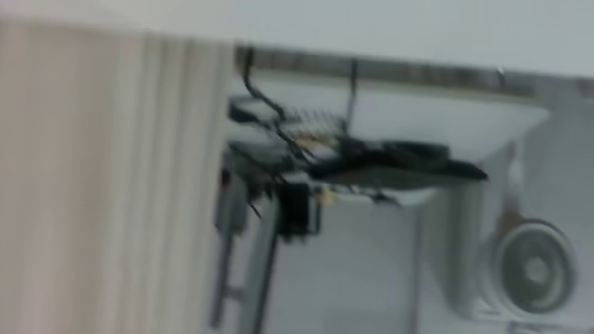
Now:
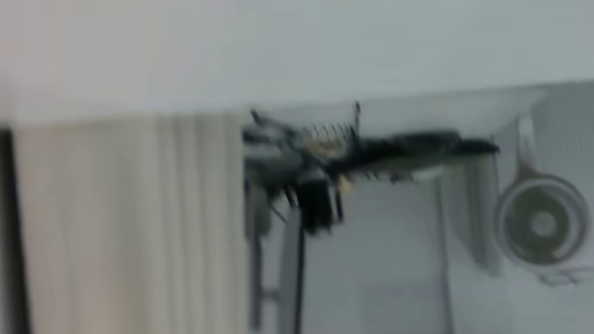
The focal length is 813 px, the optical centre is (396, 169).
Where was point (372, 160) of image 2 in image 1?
[358, 166]
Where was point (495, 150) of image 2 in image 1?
[483, 178]
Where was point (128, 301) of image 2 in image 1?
[82, 220]
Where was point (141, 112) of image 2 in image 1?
[129, 22]
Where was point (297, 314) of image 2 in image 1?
[258, 313]
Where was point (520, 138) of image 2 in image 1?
[510, 181]
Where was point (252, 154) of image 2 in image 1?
[237, 136]
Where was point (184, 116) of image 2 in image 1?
[173, 41]
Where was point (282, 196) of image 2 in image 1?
[262, 195]
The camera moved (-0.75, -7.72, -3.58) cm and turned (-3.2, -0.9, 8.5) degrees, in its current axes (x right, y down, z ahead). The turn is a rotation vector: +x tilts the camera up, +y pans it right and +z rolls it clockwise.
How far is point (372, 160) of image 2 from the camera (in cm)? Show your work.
Match in image 1: (358, 166)
Lens distortion: small
Corrected for the turn = (358, 166) rotated by (3.2, 0.9, -8.5) degrees = (367, 125)
Disparity in y = 125 - 160 = -35 px
Pixels from centre = 125 - 169 = -44 px
Depth = (focal length * move down - pixels from centre * move ahead) / disparity = (813 * (-7.72) - (-44) * (-3.58)) / (-35) = (-6276.36 - 157.52) / (-35) = -6433.88 / (-35) = 183.8 cm
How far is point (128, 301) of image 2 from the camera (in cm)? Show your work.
Match in image 1: (82, 220)
Lens distortion: small
Corrected for the turn = (82, 220) rotated by (3.2, 0.9, -8.5) degrees = (105, 219)
Disparity in y = 219 - 301 = -82 px
Pixels from centre = 219 - 169 = 50 px
Depth = (focal length * move down - pixels from centre * move ahead) / disparity = (813 * (-7.72) - 50 * (-3.58)) / (-82) = (-6276.36 - (-179)) / (-82) = -6097.36 / (-82) = 74.4 cm
